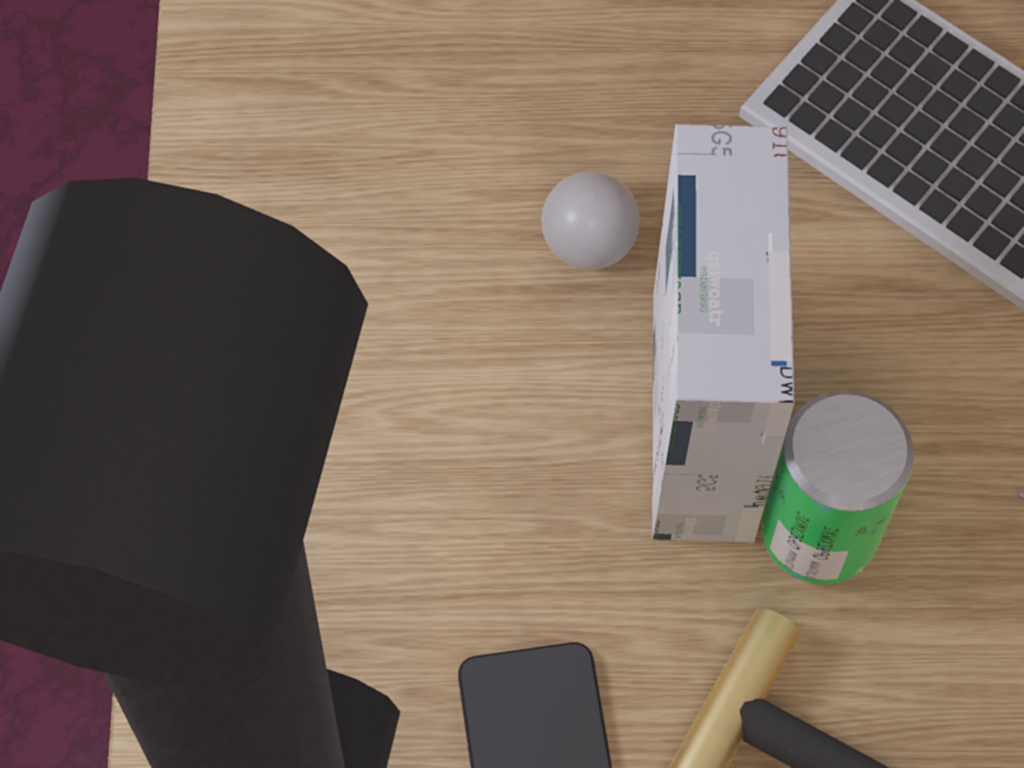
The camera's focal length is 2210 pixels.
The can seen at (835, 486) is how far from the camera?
1110mm.
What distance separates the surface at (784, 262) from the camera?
1081mm.
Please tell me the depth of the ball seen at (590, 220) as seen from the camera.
1250mm.
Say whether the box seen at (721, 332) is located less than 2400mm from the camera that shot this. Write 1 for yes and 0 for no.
1
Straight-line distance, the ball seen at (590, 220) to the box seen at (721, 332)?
205mm.
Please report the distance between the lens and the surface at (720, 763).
1153mm.
